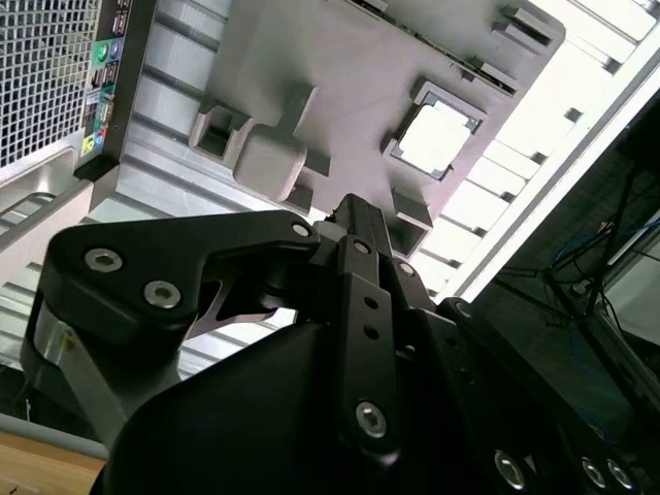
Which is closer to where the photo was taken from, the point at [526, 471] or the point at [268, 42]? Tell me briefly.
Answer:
The point at [526, 471], I think.
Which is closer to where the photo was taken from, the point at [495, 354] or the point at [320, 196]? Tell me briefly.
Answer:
The point at [495, 354], I think.
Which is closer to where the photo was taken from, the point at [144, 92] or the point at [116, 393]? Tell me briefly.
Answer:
The point at [116, 393], I think.
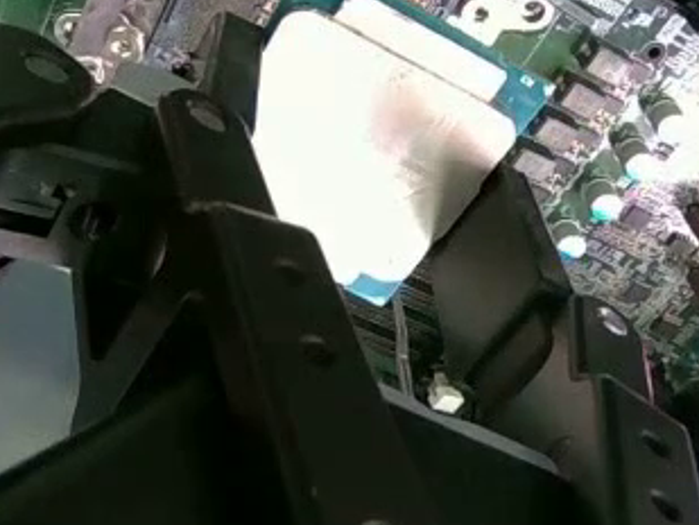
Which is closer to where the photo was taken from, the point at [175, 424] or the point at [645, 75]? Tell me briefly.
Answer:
The point at [175, 424], I think.
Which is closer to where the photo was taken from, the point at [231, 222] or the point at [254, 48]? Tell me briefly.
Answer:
The point at [231, 222], I think.
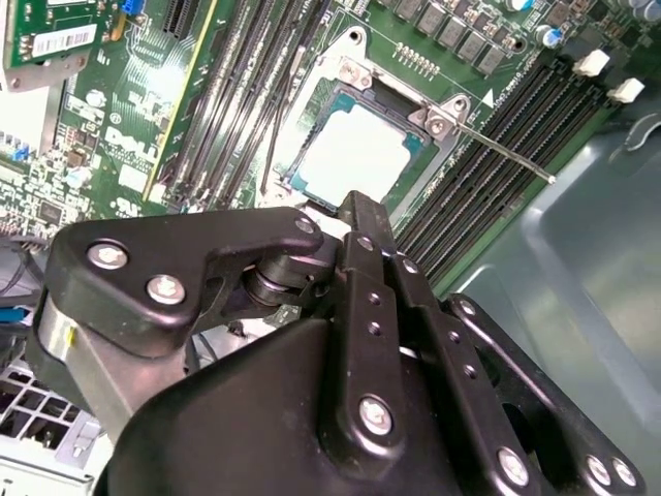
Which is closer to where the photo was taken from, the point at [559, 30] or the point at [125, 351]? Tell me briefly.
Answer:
The point at [125, 351], I think.
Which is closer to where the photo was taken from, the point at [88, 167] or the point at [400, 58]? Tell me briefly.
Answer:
The point at [400, 58], I think.
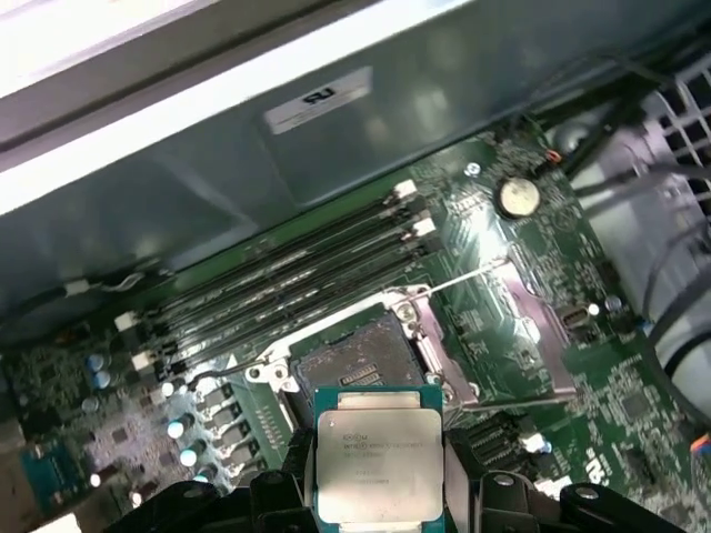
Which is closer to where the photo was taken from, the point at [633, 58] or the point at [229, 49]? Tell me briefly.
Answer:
The point at [229, 49], I think.
